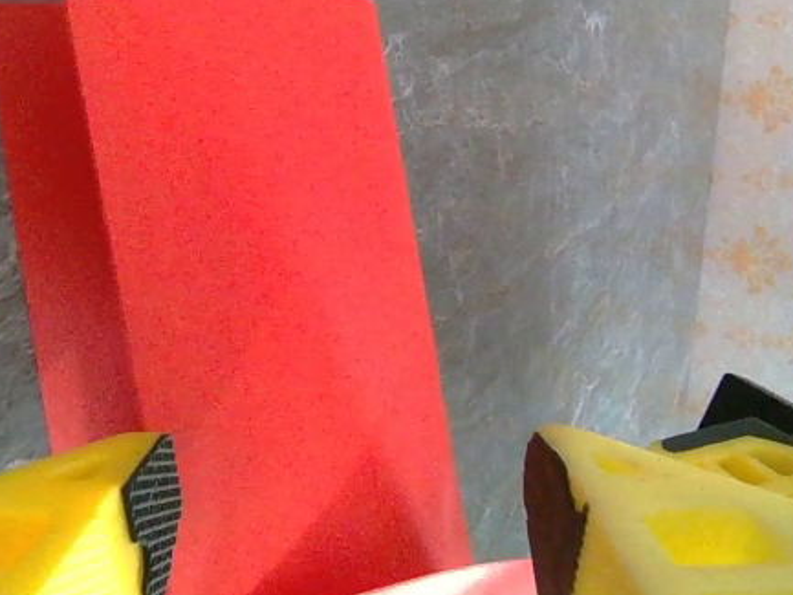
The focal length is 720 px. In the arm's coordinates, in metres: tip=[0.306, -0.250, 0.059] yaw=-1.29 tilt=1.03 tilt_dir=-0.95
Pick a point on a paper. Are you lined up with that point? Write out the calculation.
Paper: pixel (242, 271)
Where the gripper would land if lowered vertically: (152, 399)
Offset right in the picture ≈ 0.021 m
Offset up in the picture ≈ 0.016 m
Picture right, in the arm's axes = (cos(yaw), sin(yaw)) = (cos(-1.29), sin(-1.29)) = (0.277, -0.961)
Picture up, in the arm's axes = (-sin(yaw), cos(yaw)) = (0.961, 0.277)
Move = offset right * picture right + offset up * picture up = 0.021 * (0.277, -0.961) + 0.016 * (0.961, 0.277) = (0.021, -0.016) m
Goal = tip + move = (0.306, -0.250) + (0.021, -0.016) = (0.327, -0.266) m
Distance to move = sqrt(0.021^2 + (-0.016)^2) = 0.026 m
Lined up (within 0.02 m)? 0.026 >= 0.02, so no
